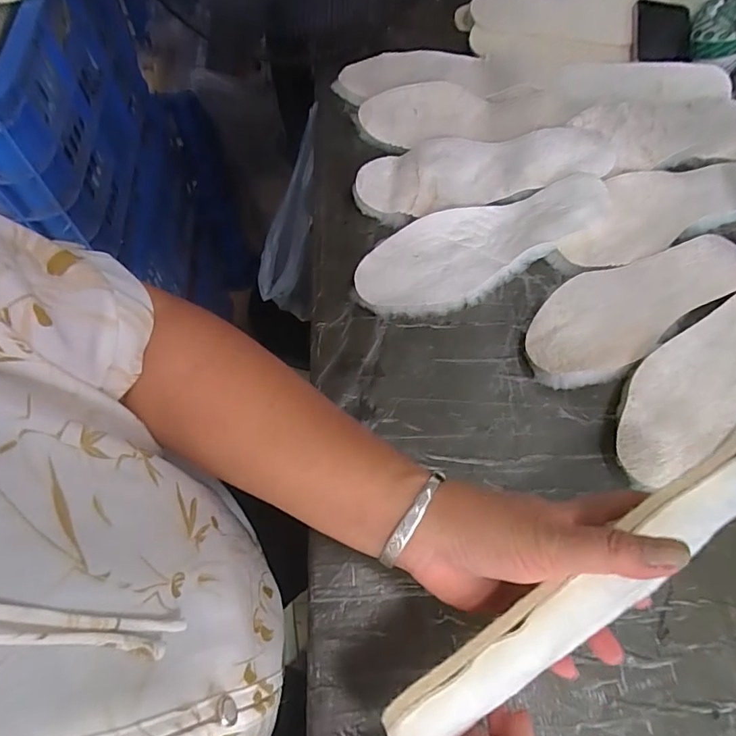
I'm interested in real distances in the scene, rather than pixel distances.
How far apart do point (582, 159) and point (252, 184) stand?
728 mm

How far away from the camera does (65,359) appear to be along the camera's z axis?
234 mm

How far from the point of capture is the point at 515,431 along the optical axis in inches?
16.93

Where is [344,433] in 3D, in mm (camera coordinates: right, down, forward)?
(-13, 37, 282)

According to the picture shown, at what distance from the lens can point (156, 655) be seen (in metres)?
0.219

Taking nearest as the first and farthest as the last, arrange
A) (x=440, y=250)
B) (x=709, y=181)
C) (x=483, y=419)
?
1. (x=483, y=419)
2. (x=440, y=250)
3. (x=709, y=181)

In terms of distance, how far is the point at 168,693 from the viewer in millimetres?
219

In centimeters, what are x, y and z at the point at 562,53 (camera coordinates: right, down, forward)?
(25.0, -40.5, 63.0)

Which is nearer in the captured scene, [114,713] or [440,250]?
[114,713]

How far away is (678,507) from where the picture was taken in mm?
237

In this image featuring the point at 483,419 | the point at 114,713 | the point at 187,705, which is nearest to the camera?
the point at 114,713

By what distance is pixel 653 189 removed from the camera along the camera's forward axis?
0.534 meters

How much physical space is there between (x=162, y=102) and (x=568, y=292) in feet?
2.557

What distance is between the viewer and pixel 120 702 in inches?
7.88

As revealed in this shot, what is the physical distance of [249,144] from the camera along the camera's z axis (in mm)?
948

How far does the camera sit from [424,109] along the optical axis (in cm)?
56.2

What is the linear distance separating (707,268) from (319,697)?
51.8 cm

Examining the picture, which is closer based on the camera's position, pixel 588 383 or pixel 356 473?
pixel 356 473

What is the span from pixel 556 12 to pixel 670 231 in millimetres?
360

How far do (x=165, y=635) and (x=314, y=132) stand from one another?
544mm

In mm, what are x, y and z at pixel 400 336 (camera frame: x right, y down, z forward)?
(31, -30, 465)

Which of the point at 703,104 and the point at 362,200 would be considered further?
the point at 703,104

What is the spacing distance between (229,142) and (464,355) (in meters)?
0.734
